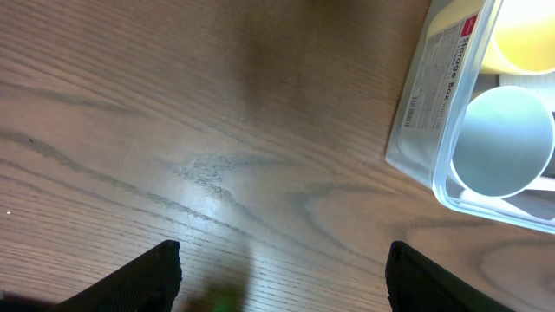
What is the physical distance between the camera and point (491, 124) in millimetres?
224

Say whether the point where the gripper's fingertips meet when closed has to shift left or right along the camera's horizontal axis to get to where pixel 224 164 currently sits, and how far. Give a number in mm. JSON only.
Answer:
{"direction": "left", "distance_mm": 50}

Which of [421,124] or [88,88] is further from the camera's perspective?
[88,88]

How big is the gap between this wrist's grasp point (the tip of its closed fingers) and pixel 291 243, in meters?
0.191

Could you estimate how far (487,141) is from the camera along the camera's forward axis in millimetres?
228

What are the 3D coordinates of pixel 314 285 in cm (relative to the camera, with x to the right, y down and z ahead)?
(3.6, 13.3, 29.0)

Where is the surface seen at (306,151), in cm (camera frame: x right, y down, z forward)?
(2.5, -0.5, 26.4)

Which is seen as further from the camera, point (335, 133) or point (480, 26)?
point (335, 133)

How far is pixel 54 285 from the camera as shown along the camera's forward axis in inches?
10.33

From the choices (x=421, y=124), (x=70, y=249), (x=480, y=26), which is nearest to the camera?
(x=480, y=26)

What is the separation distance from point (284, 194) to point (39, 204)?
0.219 m

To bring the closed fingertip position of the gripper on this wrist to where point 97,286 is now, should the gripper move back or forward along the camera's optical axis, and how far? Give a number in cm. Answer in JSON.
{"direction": "back", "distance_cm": 3.1}

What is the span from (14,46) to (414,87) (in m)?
0.329

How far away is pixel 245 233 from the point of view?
0.272 m

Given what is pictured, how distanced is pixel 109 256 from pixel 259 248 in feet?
0.464

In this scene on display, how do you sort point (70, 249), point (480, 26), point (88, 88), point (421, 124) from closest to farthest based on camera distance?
point (480, 26) → point (421, 124) → point (88, 88) → point (70, 249)

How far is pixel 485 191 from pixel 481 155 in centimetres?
4.9

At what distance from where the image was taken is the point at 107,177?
0.250m

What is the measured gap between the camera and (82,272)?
0.863ft

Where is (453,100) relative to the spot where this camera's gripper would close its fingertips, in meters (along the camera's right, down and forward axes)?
(0.107, -0.068, 0.075)

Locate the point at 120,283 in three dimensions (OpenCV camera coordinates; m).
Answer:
(-0.037, 0.030, 0.065)

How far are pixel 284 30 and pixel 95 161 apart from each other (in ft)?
0.661

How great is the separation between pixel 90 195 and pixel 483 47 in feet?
1.042

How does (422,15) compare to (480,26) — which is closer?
(480,26)

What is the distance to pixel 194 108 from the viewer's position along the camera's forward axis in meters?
0.248

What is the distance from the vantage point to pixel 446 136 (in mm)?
174

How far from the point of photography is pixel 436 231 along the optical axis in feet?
0.961
